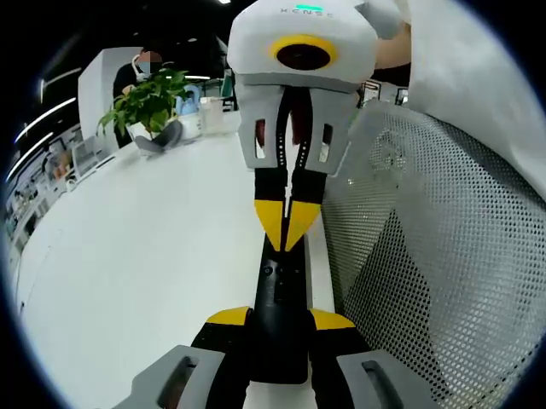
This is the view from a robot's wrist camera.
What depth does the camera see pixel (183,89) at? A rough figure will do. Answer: 41 cm
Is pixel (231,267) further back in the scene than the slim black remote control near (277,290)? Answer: yes
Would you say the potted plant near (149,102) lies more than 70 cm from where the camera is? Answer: no
